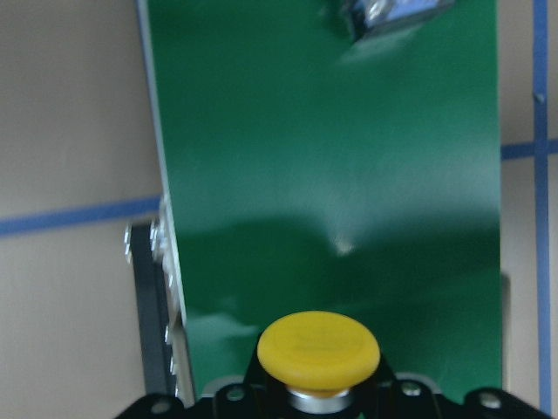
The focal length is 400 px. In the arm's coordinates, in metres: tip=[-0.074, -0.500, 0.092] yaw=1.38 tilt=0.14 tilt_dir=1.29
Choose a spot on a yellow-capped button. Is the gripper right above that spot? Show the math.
Yellow-capped button: pixel (318, 350)
Where the gripper would land: (312, 356)
Error right in the image ~ -0.002 m
Error up in the image ~ 0.013 m
Image right, in the arm's axes = (cos(yaw), sin(yaw)) = (cos(1.38), sin(1.38)) = (0.190, 0.982)
Image up, in the arm's axes = (-sin(yaw), cos(yaw)) = (-0.982, 0.190)
Move = error right * image right + error up * image up = -0.002 * (0.190, 0.982) + 0.013 * (-0.982, 0.190) = (-0.013, 0.001) m
New position = tip + move = (-0.074, -0.500) + (-0.013, 0.001) = (-0.087, -0.499) m
Length of the move = sqrt((-0.013)**2 + 0.001**2) = 0.013 m
Lined up (within 0.02 m)? 0.013 < 0.02, so yes
